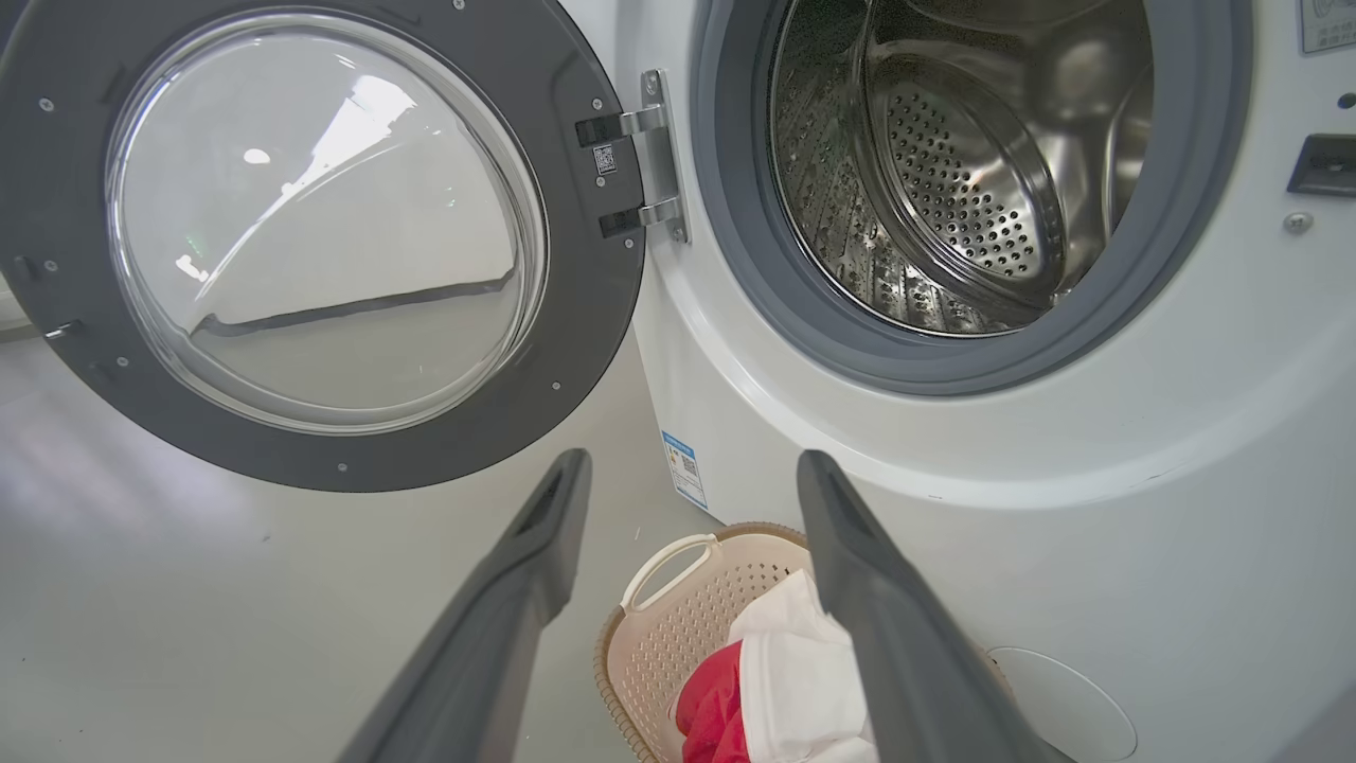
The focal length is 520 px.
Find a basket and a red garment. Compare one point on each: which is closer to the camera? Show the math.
Basket: pixel (665, 632), depth ~ 50.3 cm
Red garment: pixel (708, 716), depth ~ 42.1 cm
Compare the depths: 42.1 < 50.3
Closer: red garment
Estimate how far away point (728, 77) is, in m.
0.388
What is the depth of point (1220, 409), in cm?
23.4
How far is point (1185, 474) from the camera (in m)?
0.249
